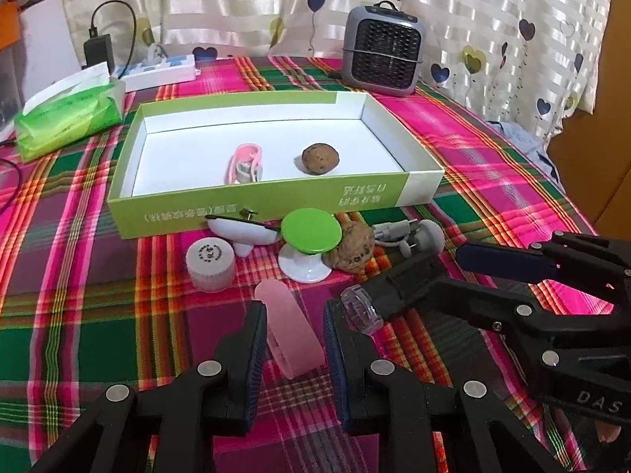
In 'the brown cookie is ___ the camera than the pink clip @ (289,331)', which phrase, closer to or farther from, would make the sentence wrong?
closer to

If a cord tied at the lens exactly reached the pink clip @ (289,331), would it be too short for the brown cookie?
yes

